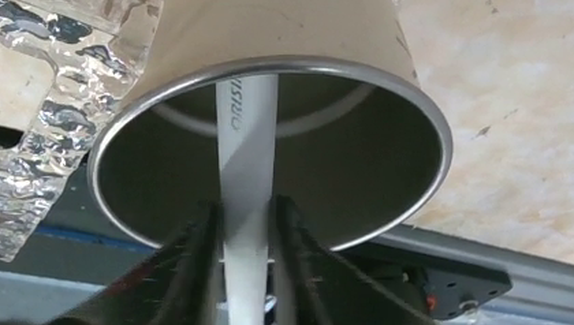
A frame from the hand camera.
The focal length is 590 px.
Input: For the log: distance between the surface at (104, 194) and the surface at (547, 118) (m)? Tell me briefly.
Output: 0.216m or so.
Input: What's the camera's distance to the surface at (149, 153) (m)? Answer in a sentence.
Output: It's 0.140m away.
Input: Pick the nearer of the surface at (309, 15) and the surface at (567, 146). Tell me briefly.
Output: The surface at (309, 15), by the look of it.
Input: What distance separates the surface at (547, 118) from the camera (m)? Tell me briefly.
Output: Depth: 0.271m.
Input: Camera-to-surface at (397, 283) range (m)? Tell me briefly.
Output: Close to 0.361m.
Input: If I'm looking through this camera, how far away is the surface at (204, 245) (m)? Tell me briefly.
Output: About 0.110m.
